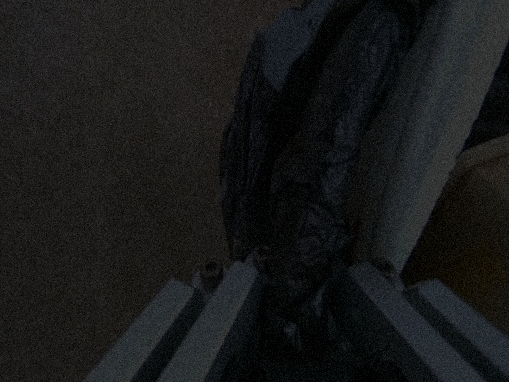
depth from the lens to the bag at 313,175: 80 mm
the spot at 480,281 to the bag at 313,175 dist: 87 mm
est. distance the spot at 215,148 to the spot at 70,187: 212 mm
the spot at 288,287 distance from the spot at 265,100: 58 mm
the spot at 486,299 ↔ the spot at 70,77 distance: 465 mm
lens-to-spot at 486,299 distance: 106 mm
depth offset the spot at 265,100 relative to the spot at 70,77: -257 mm
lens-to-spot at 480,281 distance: 107 mm
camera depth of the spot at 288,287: 80 mm
